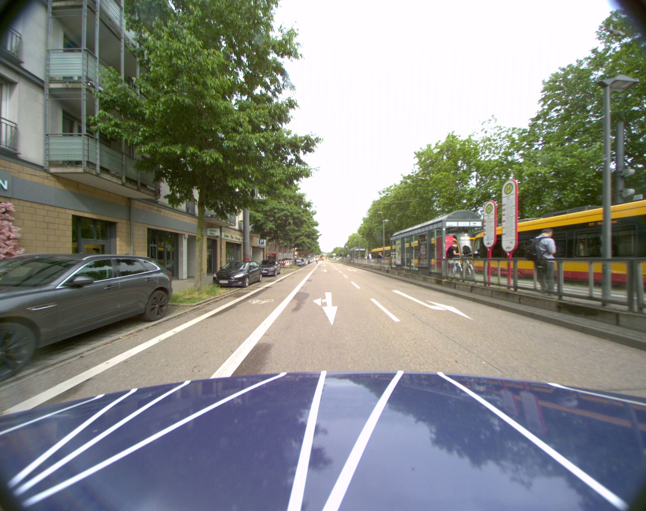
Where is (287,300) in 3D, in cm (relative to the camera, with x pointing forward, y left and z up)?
(909, 146, -171)

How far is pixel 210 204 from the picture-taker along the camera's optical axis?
884cm

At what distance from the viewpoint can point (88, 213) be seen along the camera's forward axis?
8.61 m

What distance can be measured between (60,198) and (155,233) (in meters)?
7.12

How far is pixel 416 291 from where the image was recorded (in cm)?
1062

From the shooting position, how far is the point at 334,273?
2424cm

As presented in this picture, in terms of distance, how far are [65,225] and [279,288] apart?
8.68 metres

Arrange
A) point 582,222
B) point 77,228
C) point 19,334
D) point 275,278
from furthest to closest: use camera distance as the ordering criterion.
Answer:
point 275,278 > point 582,222 > point 77,228 > point 19,334

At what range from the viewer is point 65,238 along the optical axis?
25.9 feet

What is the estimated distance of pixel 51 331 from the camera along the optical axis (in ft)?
11.4

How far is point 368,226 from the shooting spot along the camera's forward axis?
59.1 metres

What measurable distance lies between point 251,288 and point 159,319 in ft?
22.8

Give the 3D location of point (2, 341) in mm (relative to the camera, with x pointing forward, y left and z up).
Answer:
(2950, 4184, -1088)

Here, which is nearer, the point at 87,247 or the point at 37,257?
the point at 37,257

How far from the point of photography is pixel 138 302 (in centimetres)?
512

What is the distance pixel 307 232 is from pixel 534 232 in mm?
28193

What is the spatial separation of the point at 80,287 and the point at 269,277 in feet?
53.3

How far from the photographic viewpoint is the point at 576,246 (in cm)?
995

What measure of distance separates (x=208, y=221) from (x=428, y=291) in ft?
49.8

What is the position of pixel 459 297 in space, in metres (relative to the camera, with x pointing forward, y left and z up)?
(8.20, -4.88, -1.42)

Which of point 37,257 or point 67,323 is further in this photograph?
point 37,257

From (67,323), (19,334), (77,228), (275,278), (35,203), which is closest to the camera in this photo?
(19,334)

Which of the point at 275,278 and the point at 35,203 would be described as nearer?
the point at 35,203
